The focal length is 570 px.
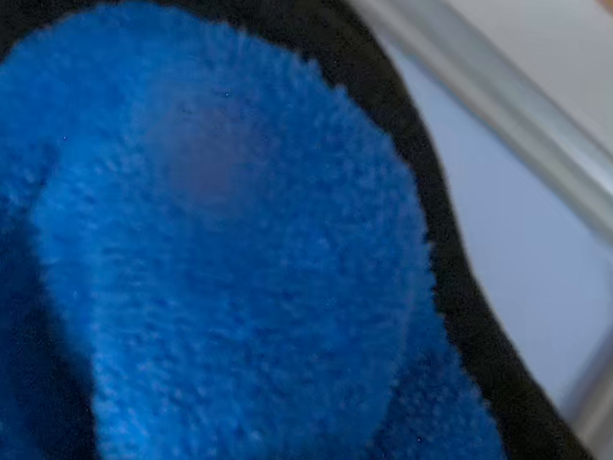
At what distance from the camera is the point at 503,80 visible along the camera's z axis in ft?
0.400

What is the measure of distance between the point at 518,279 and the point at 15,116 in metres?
0.102

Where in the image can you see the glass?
[523,204]

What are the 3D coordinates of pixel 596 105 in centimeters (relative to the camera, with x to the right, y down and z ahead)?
(5.3, -2.1, 12.3)

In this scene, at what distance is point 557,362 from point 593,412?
0.012 meters

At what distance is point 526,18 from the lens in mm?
120

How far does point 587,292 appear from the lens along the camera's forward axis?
0.433ft

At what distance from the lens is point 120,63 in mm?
73

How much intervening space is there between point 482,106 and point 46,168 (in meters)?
0.089

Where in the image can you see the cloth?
(180,310)

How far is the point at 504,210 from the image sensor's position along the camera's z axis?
0.129 metres

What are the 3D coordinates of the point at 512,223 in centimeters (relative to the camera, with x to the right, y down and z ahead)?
(4.1, -0.1, 12.9)

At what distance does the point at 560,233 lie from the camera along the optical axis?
0.431ft

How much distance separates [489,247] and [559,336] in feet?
0.075

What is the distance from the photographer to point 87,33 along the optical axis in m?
0.074

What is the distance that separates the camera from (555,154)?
0.418ft
